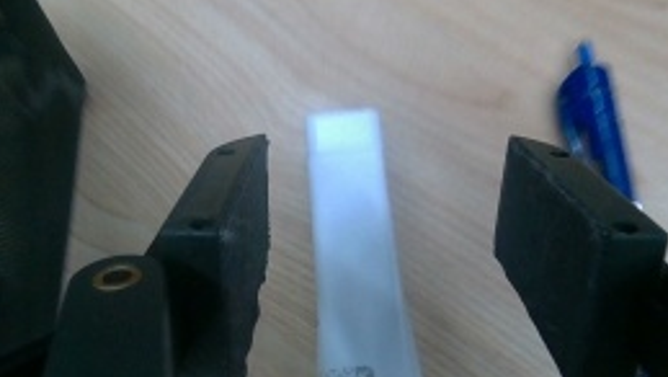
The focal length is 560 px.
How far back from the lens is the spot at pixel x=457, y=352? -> 14.2 centimetres.
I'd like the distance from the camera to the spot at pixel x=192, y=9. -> 18.0 centimetres.
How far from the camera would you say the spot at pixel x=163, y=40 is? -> 17.6 centimetres.
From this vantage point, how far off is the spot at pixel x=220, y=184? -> 8.7 centimetres.
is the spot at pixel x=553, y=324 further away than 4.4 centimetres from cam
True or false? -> True.
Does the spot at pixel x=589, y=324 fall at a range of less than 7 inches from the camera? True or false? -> True.
